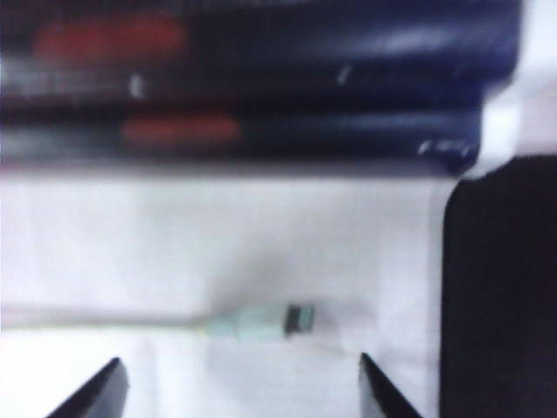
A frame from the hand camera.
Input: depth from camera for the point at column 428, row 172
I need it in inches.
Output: 3.7in.
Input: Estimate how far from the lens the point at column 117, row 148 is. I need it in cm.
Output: 8.8cm.
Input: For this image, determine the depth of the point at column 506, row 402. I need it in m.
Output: 0.105m.
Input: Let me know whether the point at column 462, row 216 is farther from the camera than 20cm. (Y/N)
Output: N.
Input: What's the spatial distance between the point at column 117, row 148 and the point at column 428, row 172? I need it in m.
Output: 0.071m.
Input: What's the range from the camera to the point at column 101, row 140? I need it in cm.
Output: 8.7cm.
